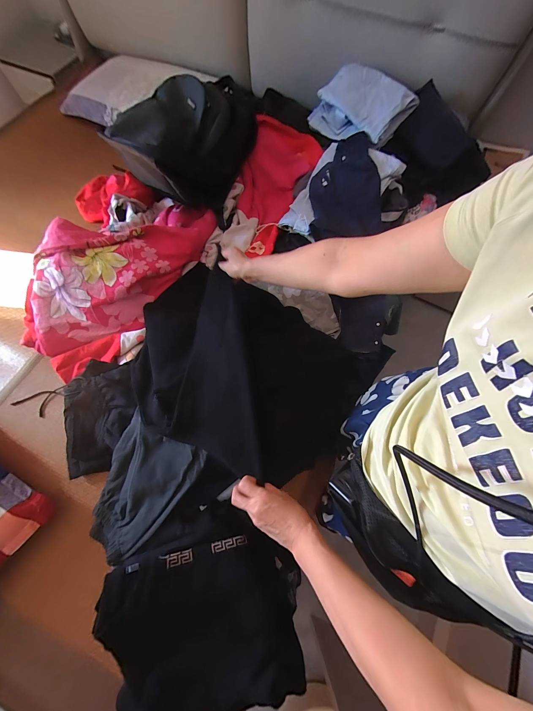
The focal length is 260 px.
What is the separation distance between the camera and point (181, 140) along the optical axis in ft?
2.382

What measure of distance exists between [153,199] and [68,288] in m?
0.464

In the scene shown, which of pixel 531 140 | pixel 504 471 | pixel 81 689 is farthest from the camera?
pixel 531 140

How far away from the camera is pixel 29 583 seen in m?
0.576

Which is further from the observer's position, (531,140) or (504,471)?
(531,140)

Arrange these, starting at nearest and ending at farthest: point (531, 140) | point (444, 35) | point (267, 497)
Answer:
1. point (267, 497)
2. point (444, 35)
3. point (531, 140)

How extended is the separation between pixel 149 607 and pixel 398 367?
38.41 inches

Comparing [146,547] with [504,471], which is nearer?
[504,471]

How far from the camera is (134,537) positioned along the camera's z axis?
21.10 inches

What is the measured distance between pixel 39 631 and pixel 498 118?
1.972 meters

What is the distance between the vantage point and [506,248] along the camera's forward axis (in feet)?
0.646

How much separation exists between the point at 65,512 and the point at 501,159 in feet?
6.218

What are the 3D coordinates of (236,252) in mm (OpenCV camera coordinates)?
(-64, -219, 547)

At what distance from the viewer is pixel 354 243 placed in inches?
14.03

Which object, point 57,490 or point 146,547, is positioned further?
point 57,490

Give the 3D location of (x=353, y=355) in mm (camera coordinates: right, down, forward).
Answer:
(244, -1, 717)

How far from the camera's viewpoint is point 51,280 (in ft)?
2.088

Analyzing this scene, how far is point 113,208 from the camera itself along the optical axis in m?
0.805

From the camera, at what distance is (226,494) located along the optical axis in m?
0.604

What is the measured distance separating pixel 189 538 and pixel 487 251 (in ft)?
2.149

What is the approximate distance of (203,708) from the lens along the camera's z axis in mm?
406

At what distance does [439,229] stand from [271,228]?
0.702m

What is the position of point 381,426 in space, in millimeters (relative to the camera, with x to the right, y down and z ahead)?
(166, 103, 372)
